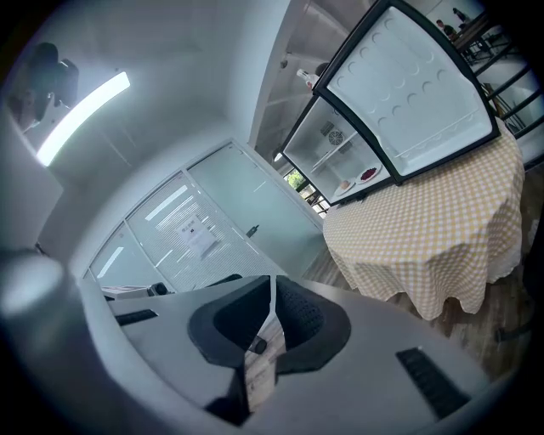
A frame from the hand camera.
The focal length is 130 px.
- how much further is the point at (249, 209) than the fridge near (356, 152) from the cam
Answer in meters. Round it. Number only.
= 1.2
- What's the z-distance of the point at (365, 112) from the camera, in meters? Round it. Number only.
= 0.3
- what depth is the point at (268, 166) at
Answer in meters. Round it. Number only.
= 2.1
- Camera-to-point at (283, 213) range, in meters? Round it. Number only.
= 2.0
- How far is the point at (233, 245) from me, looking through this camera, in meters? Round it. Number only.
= 1.6
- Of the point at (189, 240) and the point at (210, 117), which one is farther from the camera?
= point at (210, 117)
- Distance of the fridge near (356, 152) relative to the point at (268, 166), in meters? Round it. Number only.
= 1.6
